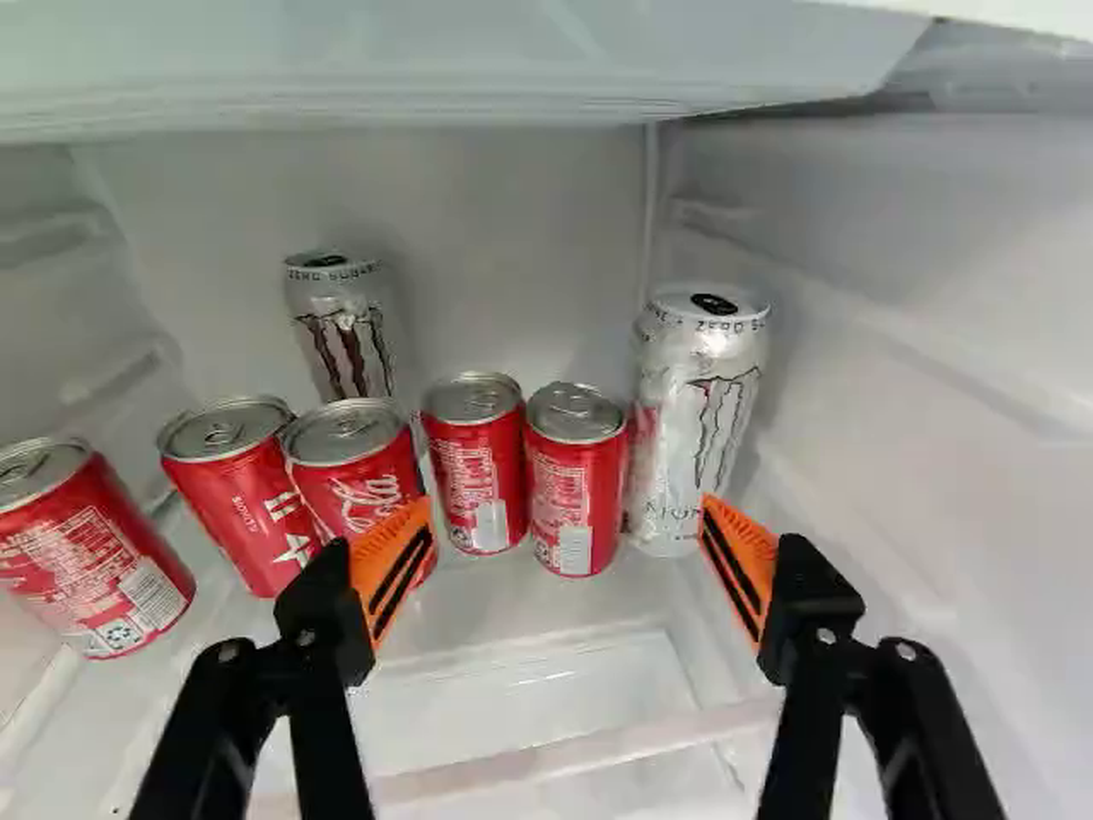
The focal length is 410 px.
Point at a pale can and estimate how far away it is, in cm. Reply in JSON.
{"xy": [574, 431], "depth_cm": 19.7}
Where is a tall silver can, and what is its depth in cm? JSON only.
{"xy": [701, 332], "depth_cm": 17.9}
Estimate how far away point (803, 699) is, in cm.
9.5
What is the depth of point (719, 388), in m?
0.186
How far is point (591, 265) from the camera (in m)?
0.331
